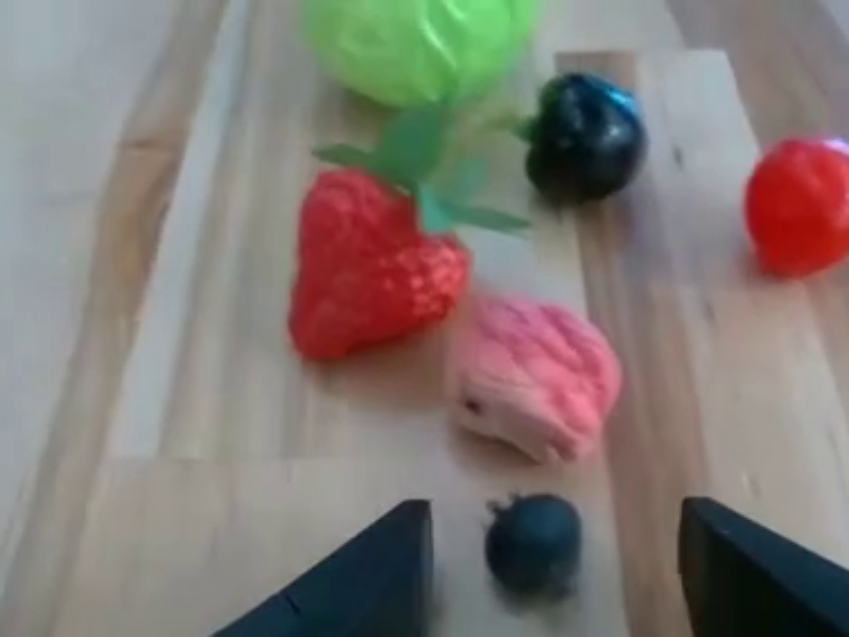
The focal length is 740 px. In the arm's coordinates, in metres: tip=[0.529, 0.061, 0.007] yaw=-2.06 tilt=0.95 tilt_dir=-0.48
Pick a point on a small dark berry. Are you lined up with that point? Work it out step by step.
Small dark berry: pixel (531, 545)
Going straight down, the gripper lands at: (567, 526)
Error right in the picture ≈ -0.005 m
Error up in the picture ≈ -0.004 m
Picture right, in the arm's axes = (cos(yaw), sin(yaw)) = (cos(-2.06), sin(-2.06)) = (-0.470, -0.883)
Picture up, in the arm's axes = (-sin(yaw), cos(yaw)) = (0.883, -0.470)
Move = error right × picture right + error up × picture up = -0.005 × (-0.470, -0.883) + (-0.004) × (0.883, -0.470) = (-0.001, 0.006) m
Target = tip + move = (0.529, 0.061) + (-0.001, 0.006) = (0.528, 0.067) m
Length of the move = √((-0.001)² + 0.006²) = 0.006 m
Lined up (within 0.02 m)? 0.006 < 0.02, so yes
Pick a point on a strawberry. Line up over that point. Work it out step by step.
Strawberry: pixel (371, 263)
Going straight down, the gripper lands at: (567, 526)
Error right in the picture ≈ -0.030 m
Error up in the picture ≈ 0.039 m
Picture right, in the arm's axes = (cos(yaw), sin(yaw)) = (cos(-2.06), sin(-2.06)) = (-0.470, -0.883)
Picture up, in the arm's axes = (-sin(yaw), cos(yaw)) = (0.883, -0.470)
Move = error right × picture right + error up × picture up = -0.030 × (-0.470, -0.883) + 0.039 × (0.883, -0.470) = (0.049, 0.008) m
Target = tip + move = (0.529, 0.061) + (0.049, 0.008) = (0.578, 0.069) m
Length of the move = √(0.049² + 0.008²) = 0.050 m
Already lined up (within 0.02 m)? 0.050 ≥ 0.02, so no
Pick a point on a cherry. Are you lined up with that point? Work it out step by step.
Cherry: pixel (816, 204)
Going straight down, the gripper lands at: (567, 526)
Error right in the picture ≈ 0.048 m
Error up in the picture ≈ 0.058 m
Picture right, in the arm's axes = (cos(yaw), sin(yaw)) = (cos(-2.06), sin(-2.06)) = (-0.470, -0.883)
Picture up, in the arm's axes = (-sin(yaw), cos(yaw)) = (0.883, -0.470)
Move = error right × picture right + error up × picture up = 0.048 × (-0.470, -0.883) + 0.058 × (0.883, -0.470) = (0.029, -0.070) m
Target = tip + move = (0.529, 0.061) + (0.029, -0.070) = (0.558, -0.009) m
Length of the move = √(0.029² + (-0.070)²) = 0.076 m
Lined up (within 0.02 m)? 0.076 ≥ 0.02, so no
